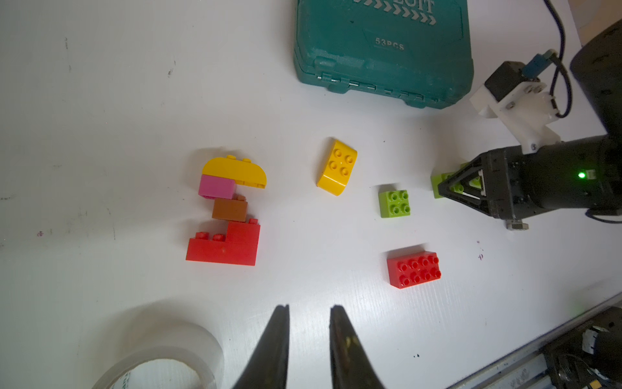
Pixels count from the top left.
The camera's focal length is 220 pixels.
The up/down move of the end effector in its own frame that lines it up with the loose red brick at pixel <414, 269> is 4.4 inches down.
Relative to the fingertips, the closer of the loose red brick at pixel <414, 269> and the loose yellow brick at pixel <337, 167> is the loose yellow brick.
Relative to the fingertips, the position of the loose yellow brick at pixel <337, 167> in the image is higher.
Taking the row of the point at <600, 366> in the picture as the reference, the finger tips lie above it.
